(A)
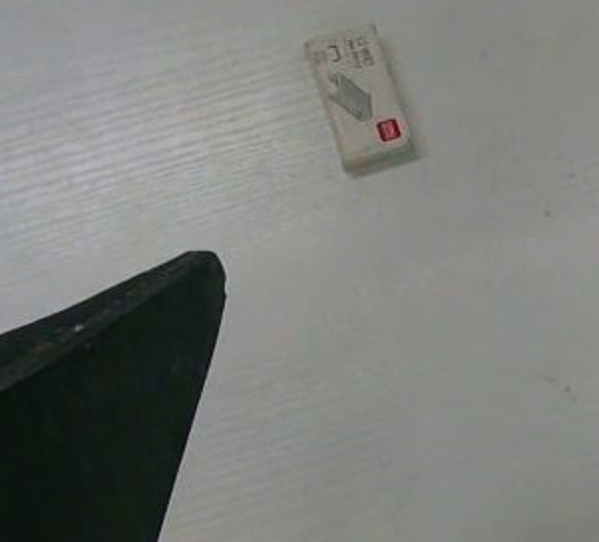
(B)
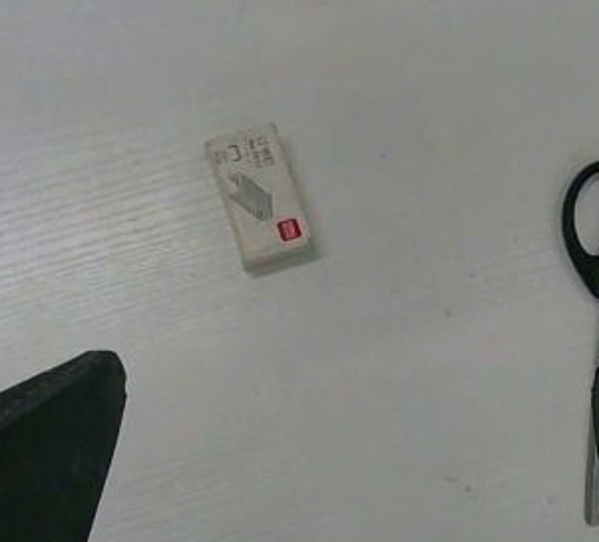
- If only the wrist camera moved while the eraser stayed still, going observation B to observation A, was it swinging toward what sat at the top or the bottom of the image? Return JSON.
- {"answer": "the bottom"}
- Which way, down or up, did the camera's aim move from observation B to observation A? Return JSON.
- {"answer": "down"}
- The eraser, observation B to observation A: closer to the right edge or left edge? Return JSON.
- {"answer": "right edge"}
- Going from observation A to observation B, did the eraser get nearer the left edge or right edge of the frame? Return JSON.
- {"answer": "left edge"}
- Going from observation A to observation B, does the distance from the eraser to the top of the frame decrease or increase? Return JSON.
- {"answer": "increase"}
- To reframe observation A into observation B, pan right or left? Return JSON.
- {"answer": "right"}
